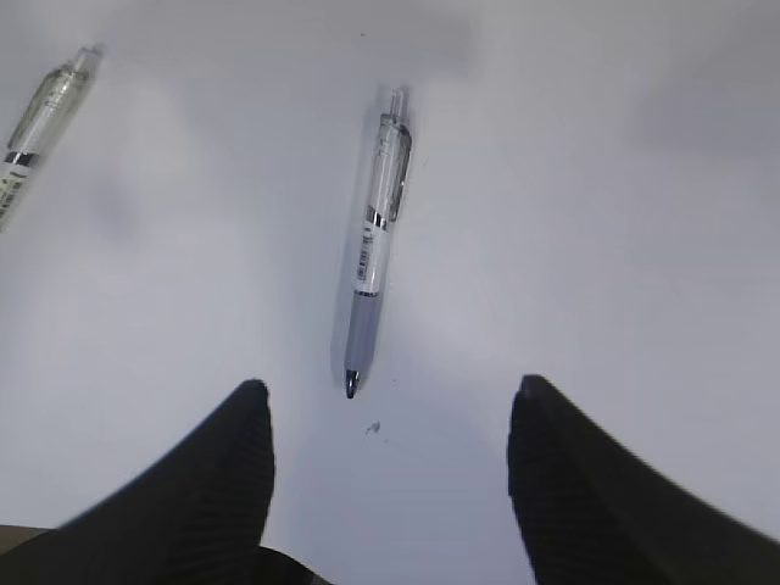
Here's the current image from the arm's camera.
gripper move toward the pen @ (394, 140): right 6 millimeters, then up 14 millimeters, then forward 172 millimeters
